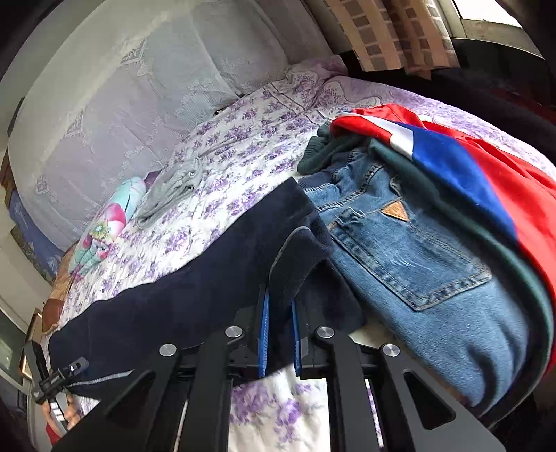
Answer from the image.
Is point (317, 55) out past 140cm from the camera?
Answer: No
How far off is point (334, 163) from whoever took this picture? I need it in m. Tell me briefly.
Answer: From where the picture was taken, point (334, 163) is about 0.253m away.
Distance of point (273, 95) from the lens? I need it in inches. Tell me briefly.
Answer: The distance between the lens and point (273, 95) is 25.7in.
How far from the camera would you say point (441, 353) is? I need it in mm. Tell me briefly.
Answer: From where the picture was taken, point (441, 353) is about 72mm away.
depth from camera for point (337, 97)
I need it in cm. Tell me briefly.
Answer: Point (337, 97) sits 53.6cm from the camera.
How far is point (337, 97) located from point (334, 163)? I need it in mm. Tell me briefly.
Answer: The distance from point (337, 97) to point (334, 163) is 452mm.
